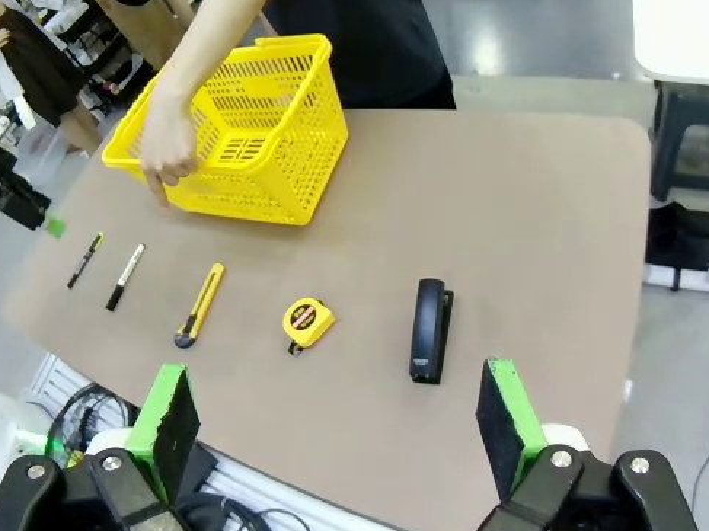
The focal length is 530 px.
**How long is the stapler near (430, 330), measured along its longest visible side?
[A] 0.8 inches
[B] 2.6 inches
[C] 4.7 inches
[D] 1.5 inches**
[C]

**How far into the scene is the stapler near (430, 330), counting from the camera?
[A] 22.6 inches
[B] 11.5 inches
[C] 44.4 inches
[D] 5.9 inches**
[A]

